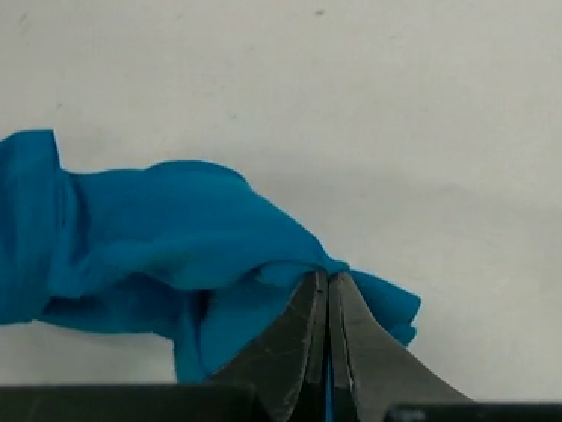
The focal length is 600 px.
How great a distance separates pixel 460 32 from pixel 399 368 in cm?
49.7

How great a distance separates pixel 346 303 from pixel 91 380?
0.432 meters

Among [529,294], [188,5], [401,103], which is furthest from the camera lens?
[188,5]

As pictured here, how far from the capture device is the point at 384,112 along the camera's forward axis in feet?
1.693

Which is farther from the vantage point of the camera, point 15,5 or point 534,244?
point 15,5

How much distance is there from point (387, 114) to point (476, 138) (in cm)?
8.0

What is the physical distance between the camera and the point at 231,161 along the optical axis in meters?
0.522

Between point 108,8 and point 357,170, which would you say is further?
point 108,8

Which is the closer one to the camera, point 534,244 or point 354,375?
point 354,375

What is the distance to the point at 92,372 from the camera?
0.499 m

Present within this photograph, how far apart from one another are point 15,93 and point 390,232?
35.9cm

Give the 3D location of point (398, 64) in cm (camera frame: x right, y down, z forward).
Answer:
(10.5, -13.1, 52.4)

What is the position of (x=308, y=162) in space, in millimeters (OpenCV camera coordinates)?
(25, -42, 515)

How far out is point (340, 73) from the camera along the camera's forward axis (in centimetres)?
52.8

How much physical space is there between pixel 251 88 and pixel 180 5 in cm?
10.8

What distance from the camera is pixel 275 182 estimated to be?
515 millimetres

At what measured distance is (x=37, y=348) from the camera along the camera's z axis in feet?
1.668

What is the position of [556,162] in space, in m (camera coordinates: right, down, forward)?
(0.236, -0.042, 0.490)

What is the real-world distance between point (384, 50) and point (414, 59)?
2.8 cm

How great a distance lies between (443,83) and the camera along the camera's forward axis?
51.5 cm

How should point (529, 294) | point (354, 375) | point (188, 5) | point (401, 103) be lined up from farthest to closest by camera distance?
1. point (188, 5)
2. point (401, 103)
3. point (529, 294)
4. point (354, 375)

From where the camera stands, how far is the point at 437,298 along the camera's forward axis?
0.479 metres

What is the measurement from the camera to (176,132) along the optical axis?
53.4 centimetres
